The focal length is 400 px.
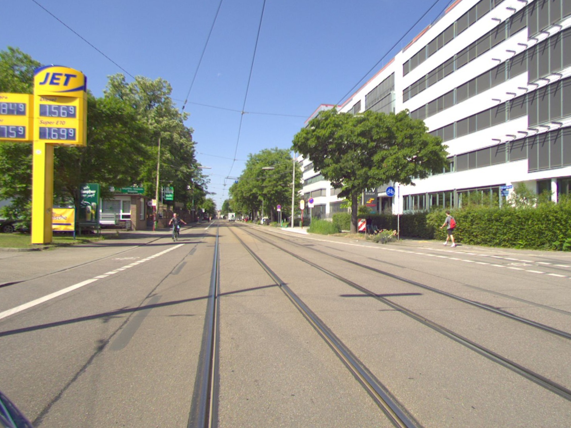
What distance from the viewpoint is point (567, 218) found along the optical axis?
636 inches

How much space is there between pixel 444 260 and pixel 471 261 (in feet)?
3.16

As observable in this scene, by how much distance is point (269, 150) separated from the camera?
227ft

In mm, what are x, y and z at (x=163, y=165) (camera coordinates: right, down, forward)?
(-15922, -6192, 53376)

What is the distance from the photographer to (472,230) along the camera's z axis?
2037 cm

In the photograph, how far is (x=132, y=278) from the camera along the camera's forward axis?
10354 mm

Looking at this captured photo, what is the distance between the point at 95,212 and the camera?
25284mm

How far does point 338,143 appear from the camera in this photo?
1063 inches

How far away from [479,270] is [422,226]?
15.2 m

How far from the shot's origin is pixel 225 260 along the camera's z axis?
14453 millimetres

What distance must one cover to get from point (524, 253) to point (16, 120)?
75.6ft

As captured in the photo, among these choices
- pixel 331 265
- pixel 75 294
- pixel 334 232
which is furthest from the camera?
pixel 334 232

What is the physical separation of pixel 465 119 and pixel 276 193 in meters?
33.2

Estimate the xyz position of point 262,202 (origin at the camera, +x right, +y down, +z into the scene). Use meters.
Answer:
(-4.26, -2.18, 76.87)

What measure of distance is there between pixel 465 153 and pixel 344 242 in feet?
53.8

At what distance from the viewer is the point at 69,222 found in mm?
21593

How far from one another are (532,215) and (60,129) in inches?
855

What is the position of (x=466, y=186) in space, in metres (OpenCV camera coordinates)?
(16.05, -2.33, 33.99)

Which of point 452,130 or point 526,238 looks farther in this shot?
point 452,130

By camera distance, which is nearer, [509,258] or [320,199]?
[509,258]

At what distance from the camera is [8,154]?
78.1 ft

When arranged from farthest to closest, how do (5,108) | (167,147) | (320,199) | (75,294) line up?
1. (320,199)
2. (167,147)
3. (5,108)
4. (75,294)

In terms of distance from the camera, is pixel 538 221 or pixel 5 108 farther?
pixel 5 108
